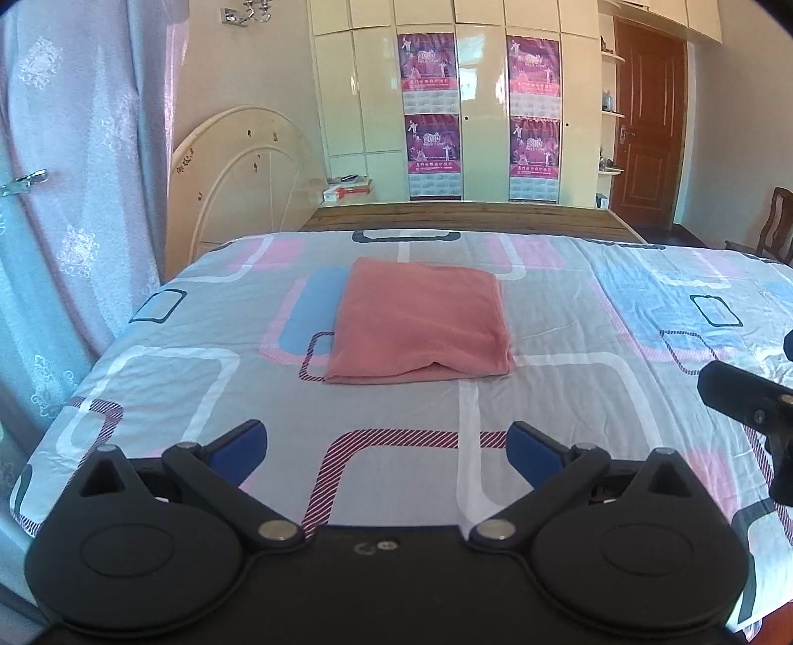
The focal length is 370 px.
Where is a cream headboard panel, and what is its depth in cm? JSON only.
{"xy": [243, 173], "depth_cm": 133.2}
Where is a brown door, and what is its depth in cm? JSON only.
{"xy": [644, 128], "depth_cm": 233.8}
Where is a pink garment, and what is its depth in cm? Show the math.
Pixel: (419, 323)
Edge pixels: (336, 320), (504, 320)
Size in pixels = 504 - 336 = 168 px
Real size ≈ 25.4 cm
Depth = focal length × real size / size in pixels = 370 × 25.4 / 168 = 55.9 cm
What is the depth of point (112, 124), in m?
0.46
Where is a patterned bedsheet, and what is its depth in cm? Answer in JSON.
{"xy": [569, 348], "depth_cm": 48.8}
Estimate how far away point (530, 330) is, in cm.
53.3
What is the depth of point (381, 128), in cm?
234.8
